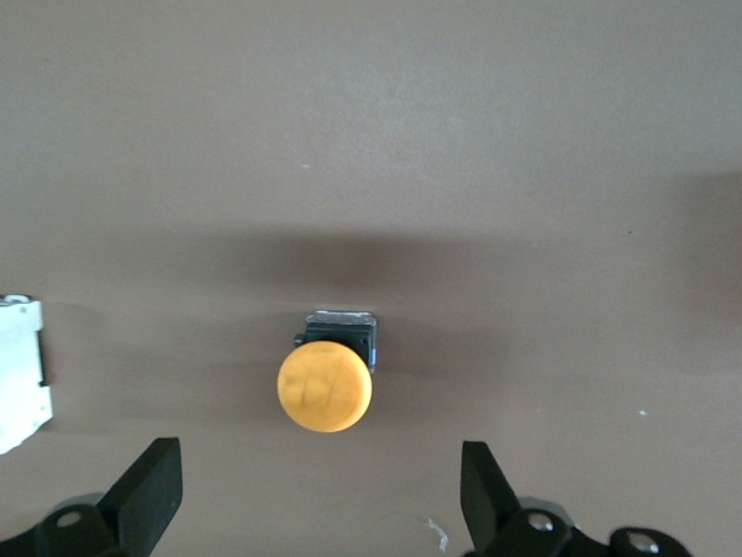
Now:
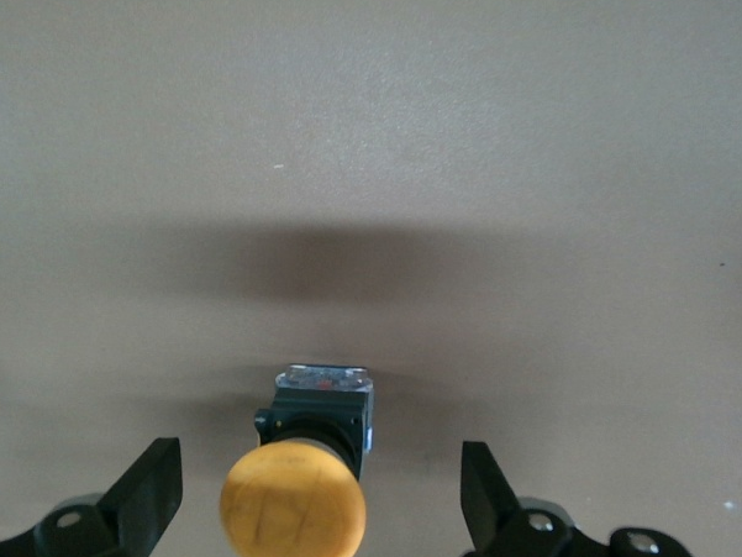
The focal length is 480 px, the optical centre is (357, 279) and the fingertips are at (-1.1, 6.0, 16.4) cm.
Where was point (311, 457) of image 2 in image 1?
[336, 348]
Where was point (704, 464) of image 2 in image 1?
[623, 382]
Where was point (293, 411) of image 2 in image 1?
[320, 335]
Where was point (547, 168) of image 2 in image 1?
[500, 164]
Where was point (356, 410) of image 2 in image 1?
[364, 334]
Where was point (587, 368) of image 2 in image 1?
[533, 311]
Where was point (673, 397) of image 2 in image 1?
[598, 331]
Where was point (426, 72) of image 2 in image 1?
[411, 97]
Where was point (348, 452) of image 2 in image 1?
[360, 355]
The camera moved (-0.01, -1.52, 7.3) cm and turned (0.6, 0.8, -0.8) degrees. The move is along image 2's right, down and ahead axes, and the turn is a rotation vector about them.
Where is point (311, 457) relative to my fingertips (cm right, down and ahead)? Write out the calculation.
Match in image 1: (336, 348)
Lens distortion: small
With the camera's turn undone = (336, 348) rotated by (-0.6, -0.8, 0.8) degrees = (328, 353)
Shift in y = 353 - 457 = -104 px
Pixels from centre = 353 - 279 = 74 px
Depth = (focal length * move down - pixels from centre * move ahead) / shift = (480 * (-1.52) - 74 * 7.3) / (-104) = (-729.6 - 540.2) / (-104) = -1269.8 / (-104) = 12.2 cm
Right of the camera = (x - centre x) * depth / focal length = (311 - 357) * 12.2 / 480 = -1.2 cm
Down from the camera = (y - centre y) * depth / focal length = (457 - 279) * 12.2 / 480 = 4.5 cm
From the fingertips = (right, down, depth) - fingertips = (-1.2, 4.5, 12.2) - (-1.1, 6.0, 16.4) = (-0.1, -1.5, -4.2) cm
Between the fingers? no
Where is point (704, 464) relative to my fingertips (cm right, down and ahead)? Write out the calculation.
Match in image 1: (623, 382)
Lens distortion: small
With the camera's turn undone = (623, 382) rotated by (-0.6, -0.8, 0.8) degrees = (613, 390)
Shift in x = 613 - 704 = -91 px
Pixels from centre = 613 - 357 = 256 px
Depth = (focal length * move right - pixels from centre * move ahead) / shift = (480 * (-0.01) - 256 * 7.3) / (-91) = (-4.8 - 1868.8) / (-91) = -1873.6 / (-91) = 20.6 cm
Right of the camera ~ 15.1 cm
Down from the camera ~ 8.0 cm
From the fingertips = (right, down, depth) - fingertips = (15.1, 8.0, 20.6) - (-1.1, 6.0, 16.4) = (16.2, 2.0, 4.2) cm
Between the fingers? no
